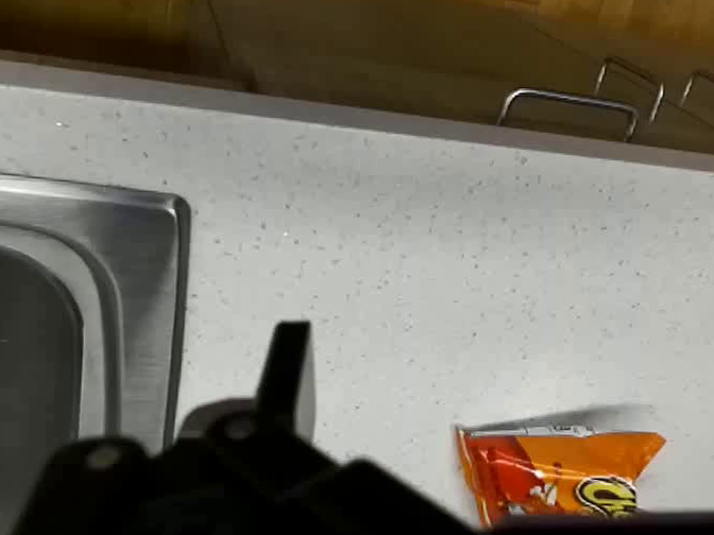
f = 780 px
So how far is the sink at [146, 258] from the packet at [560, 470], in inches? 10.7 inches
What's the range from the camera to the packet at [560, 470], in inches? 18.4 inches
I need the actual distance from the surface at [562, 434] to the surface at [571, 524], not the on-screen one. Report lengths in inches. 16.0 inches
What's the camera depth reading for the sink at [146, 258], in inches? 14.8 inches
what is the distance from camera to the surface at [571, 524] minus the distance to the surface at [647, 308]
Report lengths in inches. -15.2 inches
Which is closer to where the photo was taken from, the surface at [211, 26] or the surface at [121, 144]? the surface at [121, 144]
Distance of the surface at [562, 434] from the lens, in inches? 19.0 inches
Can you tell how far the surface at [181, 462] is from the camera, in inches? 4.5 inches
